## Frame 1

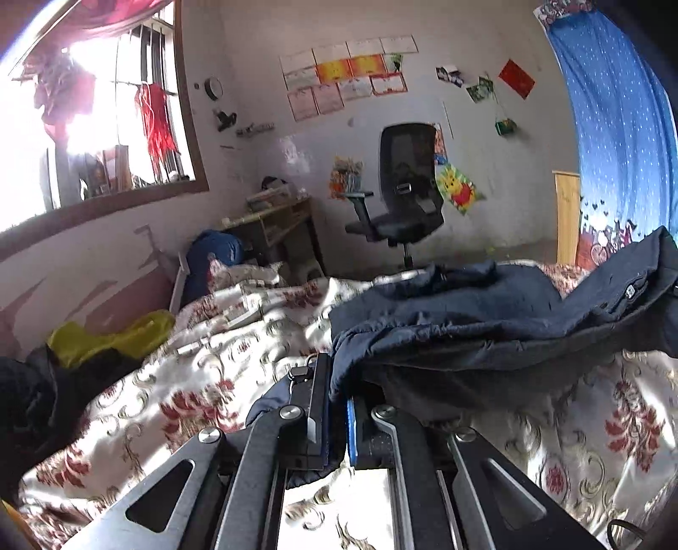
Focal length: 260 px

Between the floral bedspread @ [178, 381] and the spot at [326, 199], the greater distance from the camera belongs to the spot at [326, 199].
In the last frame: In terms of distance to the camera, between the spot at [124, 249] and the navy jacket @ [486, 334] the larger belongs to the spot at [124, 249].
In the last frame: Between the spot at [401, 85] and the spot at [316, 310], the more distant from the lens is the spot at [401, 85].
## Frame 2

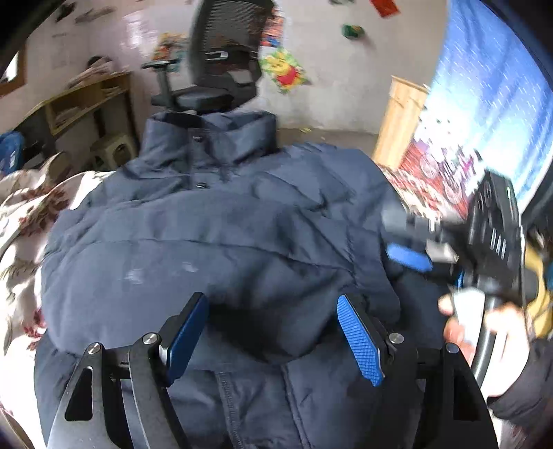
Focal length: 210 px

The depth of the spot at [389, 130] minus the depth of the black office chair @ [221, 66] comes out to 46.8 cm.
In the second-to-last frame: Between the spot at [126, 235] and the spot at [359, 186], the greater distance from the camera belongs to the spot at [359, 186].
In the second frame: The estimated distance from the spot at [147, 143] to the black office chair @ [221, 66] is 67.3 cm.
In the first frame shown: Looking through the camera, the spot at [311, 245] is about 218.0 cm away.
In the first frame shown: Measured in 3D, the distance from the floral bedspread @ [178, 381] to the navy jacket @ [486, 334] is 48.9 cm.
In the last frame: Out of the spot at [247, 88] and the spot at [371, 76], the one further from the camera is the spot at [371, 76].
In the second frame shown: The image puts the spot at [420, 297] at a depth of 18.4 cm.
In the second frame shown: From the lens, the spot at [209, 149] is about 32.1 cm away.
